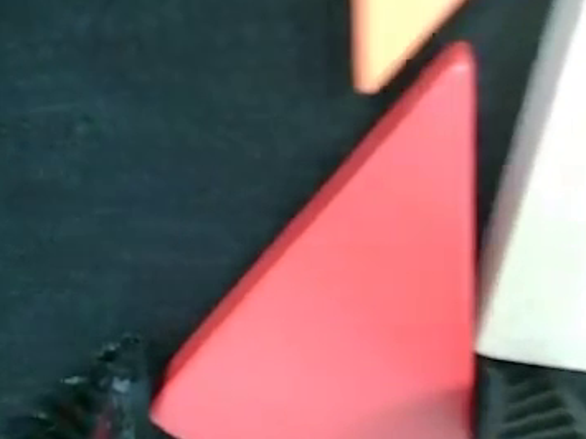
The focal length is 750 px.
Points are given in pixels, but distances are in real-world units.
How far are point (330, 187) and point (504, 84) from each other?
0.081 feet

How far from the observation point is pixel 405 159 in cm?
9.5

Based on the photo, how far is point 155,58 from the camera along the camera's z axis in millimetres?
93

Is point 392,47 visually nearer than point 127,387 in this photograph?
Yes

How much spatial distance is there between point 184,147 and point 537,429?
0.190 feet

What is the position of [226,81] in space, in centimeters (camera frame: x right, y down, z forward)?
(-0.8, -1.7, 9.4)

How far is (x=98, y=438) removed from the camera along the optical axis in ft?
0.327

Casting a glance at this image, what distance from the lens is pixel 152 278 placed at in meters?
0.108

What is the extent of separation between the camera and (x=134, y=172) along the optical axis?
3.94 inches

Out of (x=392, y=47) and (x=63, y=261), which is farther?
(x=63, y=261)

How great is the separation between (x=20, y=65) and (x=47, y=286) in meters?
0.033

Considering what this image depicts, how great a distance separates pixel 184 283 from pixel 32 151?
0.093 ft

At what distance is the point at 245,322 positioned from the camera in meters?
0.105

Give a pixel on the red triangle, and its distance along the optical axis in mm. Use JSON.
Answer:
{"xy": [354, 372], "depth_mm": 108}

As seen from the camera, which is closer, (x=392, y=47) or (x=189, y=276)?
(x=392, y=47)

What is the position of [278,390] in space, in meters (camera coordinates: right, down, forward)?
(-0.002, 0.025, 0.109)

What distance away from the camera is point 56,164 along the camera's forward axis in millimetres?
99

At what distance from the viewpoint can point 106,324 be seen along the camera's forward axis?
11.1cm
